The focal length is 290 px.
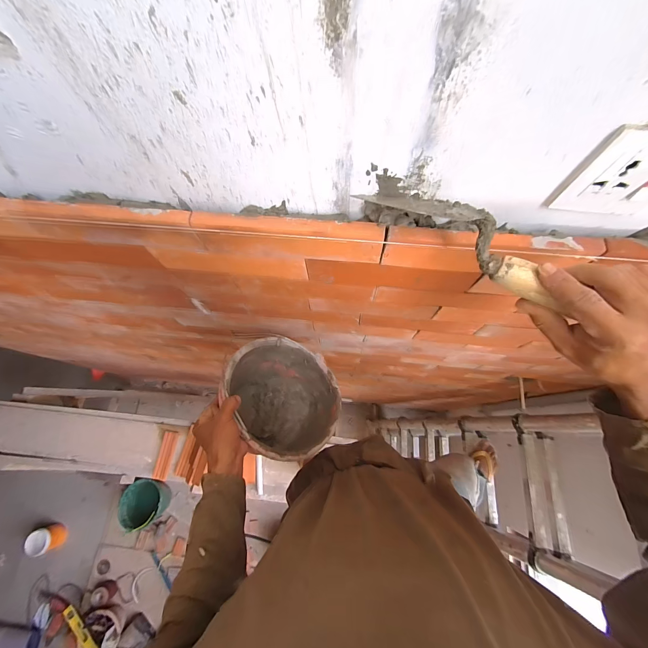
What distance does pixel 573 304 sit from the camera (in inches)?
9.58

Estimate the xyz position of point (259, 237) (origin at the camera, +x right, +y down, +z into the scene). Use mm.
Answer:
(-79, -107, 361)

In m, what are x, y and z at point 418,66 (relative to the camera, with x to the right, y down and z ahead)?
(0.067, -0.183, 0.207)

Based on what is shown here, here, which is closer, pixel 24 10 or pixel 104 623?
pixel 24 10

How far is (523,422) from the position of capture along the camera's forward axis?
1.010 m

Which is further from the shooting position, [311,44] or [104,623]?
[104,623]

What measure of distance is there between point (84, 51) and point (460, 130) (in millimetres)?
302

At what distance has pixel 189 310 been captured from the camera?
665 millimetres

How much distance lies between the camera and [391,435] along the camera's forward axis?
6.776ft

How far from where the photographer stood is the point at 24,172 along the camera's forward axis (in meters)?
0.350

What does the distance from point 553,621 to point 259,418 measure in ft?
1.824

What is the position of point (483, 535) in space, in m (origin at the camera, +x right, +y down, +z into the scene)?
(0.160, 0.213, 0.294)

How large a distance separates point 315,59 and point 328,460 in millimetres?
585

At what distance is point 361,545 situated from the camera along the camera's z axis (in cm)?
24.9

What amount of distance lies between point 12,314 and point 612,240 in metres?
1.339

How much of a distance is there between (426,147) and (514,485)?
65.28 inches

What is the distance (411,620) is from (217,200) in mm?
431

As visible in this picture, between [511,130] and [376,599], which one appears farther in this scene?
[511,130]

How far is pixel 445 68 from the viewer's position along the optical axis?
0.207 metres

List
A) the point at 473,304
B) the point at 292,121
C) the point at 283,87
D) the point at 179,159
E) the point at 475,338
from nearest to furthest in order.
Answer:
the point at 283,87, the point at 292,121, the point at 179,159, the point at 473,304, the point at 475,338

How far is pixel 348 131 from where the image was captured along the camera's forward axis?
25.8 centimetres

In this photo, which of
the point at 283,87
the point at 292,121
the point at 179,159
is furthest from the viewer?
the point at 179,159

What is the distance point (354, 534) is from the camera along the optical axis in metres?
0.264
